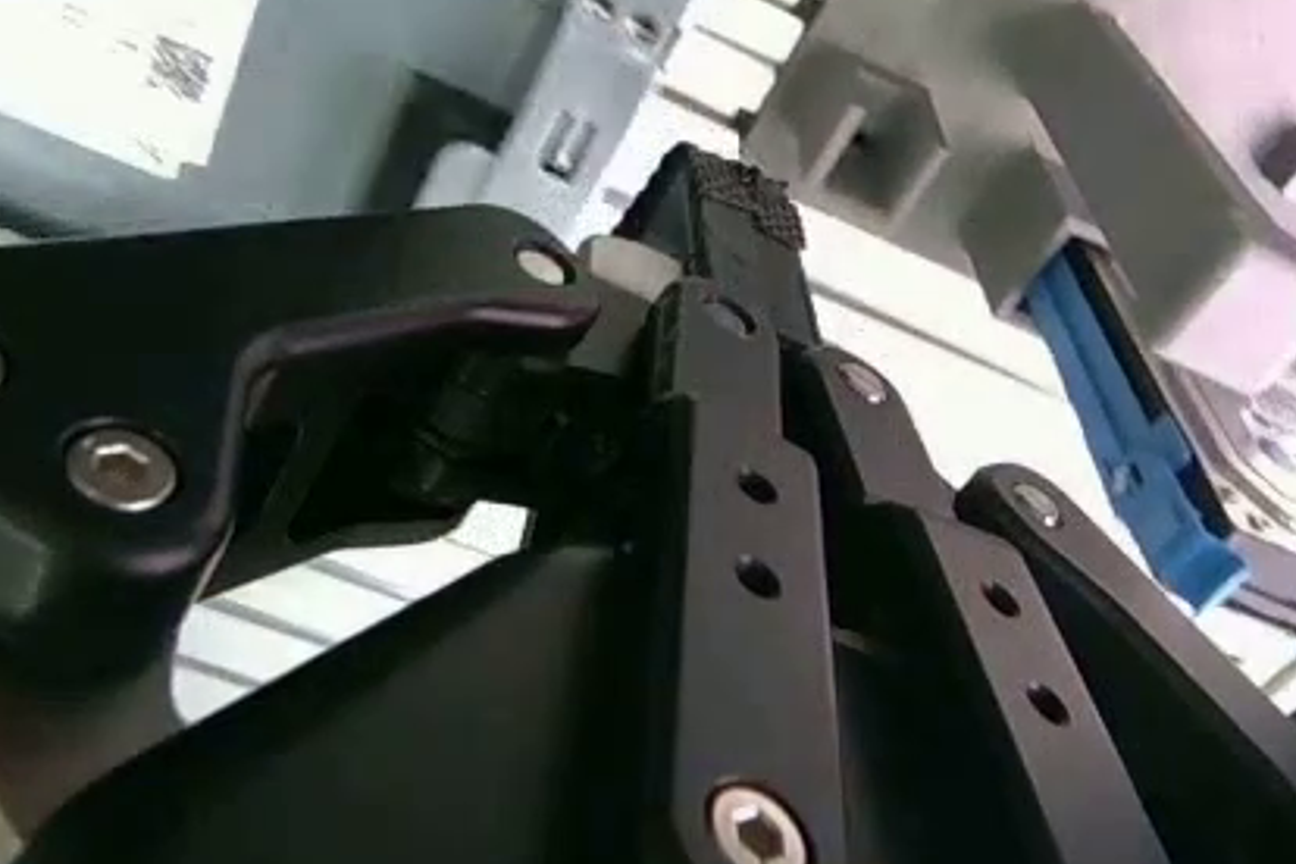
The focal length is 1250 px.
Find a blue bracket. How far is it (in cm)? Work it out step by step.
Position in the image: (1144, 452)
Opposite edges: (1091, 452), (1167, 416)
Span in the image = √((1167 − 1091)² + (452 − 416)²) = 84 px
Actual span ≈ 2.0 cm
Depth = focal length × actual span ÷ span in the image = 1250 × 2.0 ÷ 84 = 29.8 cm
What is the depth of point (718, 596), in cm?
7.9
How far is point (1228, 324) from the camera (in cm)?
23.6
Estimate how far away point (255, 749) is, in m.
0.064
